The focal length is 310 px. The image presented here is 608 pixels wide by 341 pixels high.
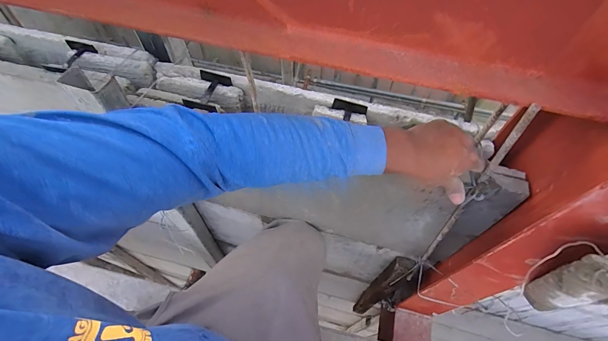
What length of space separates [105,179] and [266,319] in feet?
1.389

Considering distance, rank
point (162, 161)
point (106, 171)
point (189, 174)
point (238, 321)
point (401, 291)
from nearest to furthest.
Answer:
1. point (106, 171)
2. point (162, 161)
3. point (189, 174)
4. point (238, 321)
5. point (401, 291)

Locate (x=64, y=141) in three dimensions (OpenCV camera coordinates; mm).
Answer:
(-186, -23, 244)

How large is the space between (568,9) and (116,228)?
480 mm

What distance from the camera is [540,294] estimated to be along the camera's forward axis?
511 mm

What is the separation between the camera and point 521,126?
36.5 cm

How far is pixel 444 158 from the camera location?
40.9 cm

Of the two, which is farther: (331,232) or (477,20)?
(331,232)

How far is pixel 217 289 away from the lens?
573mm

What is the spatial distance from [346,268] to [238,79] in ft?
2.282

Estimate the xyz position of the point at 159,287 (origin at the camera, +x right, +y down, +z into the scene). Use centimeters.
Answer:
(-40.4, 32.8, 87.6)

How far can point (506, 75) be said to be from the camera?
366 millimetres

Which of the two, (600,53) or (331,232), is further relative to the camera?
(331,232)

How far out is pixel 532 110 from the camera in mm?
343

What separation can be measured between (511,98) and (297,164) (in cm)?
25.0

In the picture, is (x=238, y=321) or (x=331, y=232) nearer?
(x=238, y=321)

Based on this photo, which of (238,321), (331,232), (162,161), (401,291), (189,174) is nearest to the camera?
(162,161)

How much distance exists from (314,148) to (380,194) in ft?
0.850

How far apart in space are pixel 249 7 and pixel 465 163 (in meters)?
0.344

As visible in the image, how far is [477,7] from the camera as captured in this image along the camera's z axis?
319 millimetres

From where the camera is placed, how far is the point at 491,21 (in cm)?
32.6

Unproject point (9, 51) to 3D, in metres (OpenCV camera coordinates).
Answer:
(-0.638, -0.258, 0.680)

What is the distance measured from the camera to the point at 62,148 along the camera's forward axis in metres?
0.239
